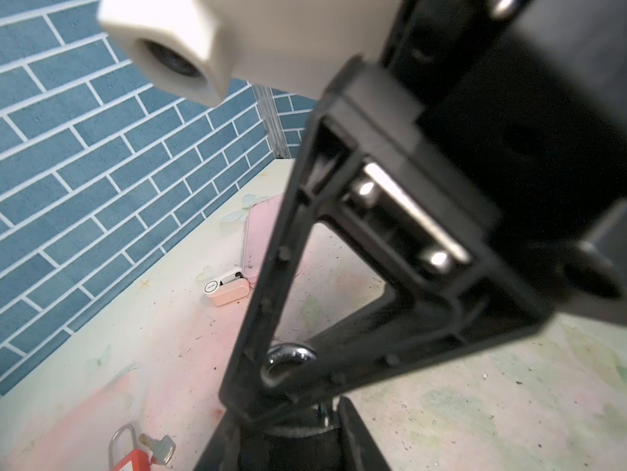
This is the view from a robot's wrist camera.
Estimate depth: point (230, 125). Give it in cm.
about 66.1 centimetres
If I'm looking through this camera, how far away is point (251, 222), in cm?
about 47.4 centimetres
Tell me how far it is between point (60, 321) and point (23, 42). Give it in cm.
about 41.0 centimetres
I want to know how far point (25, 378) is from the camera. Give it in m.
about 0.365 metres
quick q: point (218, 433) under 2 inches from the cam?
nope
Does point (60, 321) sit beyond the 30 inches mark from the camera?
nope
